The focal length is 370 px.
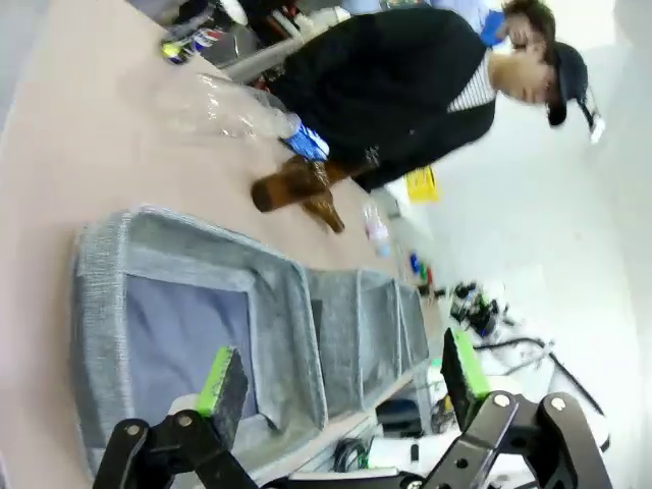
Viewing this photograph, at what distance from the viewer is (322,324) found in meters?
0.523

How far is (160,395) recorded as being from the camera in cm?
30.0

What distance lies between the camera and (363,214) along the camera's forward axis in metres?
1.042

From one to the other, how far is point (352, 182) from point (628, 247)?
295.2cm

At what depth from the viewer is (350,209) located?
949 millimetres

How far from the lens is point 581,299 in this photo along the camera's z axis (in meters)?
2.776

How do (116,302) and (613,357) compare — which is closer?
(116,302)

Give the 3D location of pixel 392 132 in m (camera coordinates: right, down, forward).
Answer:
(0.177, -0.313, 0.941)

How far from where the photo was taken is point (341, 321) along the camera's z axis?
0.517 meters

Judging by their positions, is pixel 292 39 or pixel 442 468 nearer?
pixel 442 468

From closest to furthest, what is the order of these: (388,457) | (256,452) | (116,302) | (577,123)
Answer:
(116,302)
(256,452)
(388,457)
(577,123)

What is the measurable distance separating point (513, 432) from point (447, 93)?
3.072ft

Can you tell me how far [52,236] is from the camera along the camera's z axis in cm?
24.0

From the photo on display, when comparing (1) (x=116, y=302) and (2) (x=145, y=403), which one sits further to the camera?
(2) (x=145, y=403)

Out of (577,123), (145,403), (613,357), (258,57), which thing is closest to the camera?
(145,403)

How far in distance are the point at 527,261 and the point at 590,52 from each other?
197.3 centimetres

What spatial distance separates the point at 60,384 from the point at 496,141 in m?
3.854

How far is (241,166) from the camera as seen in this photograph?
1.746ft

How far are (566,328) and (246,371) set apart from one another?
3361 millimetres

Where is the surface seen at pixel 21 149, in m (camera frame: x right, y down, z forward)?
(-0.250, -0.083, 0.221)

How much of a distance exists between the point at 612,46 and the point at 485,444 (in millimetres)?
3213

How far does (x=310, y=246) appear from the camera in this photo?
68.0cm

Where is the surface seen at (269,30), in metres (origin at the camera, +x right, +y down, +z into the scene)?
(-0.354, -1.372, 2.000)
